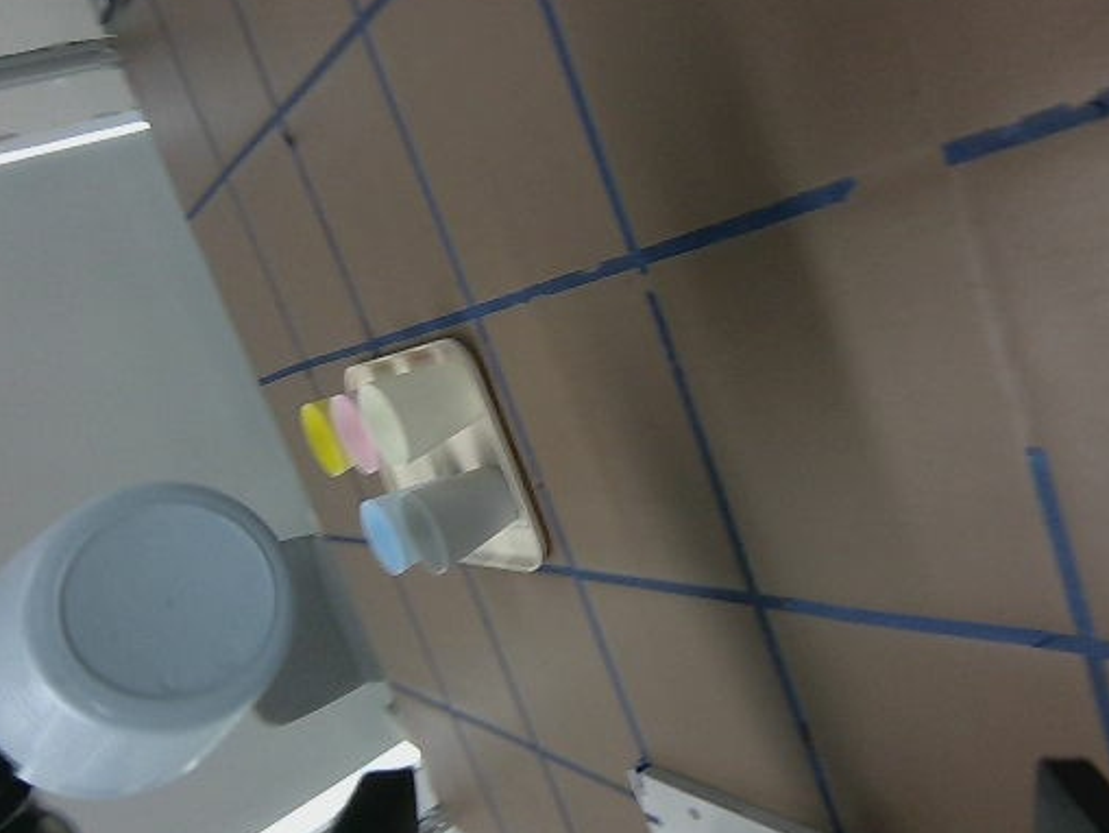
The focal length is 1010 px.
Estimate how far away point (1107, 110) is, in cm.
37.1
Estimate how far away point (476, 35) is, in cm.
66.4
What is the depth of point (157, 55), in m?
1.183
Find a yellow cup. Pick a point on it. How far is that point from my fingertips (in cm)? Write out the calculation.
Where the fingertips would meet: at (721, 793), depth ≈ 16.0 cm
Yellow cup: at (319, 430), depth ≈ 100.5 cm
Forward = object depth − fingertip depth = 100.5 − 16.0 = 84.5 cm
Right of the fingertips ≈ -34.4 cm
Down from the fingertips ≈ -4.4 cm
Distance = √(forward² + right² + down²) = √(84.5² + (-34.4)² + (-4.4)²) = 91.3 cm
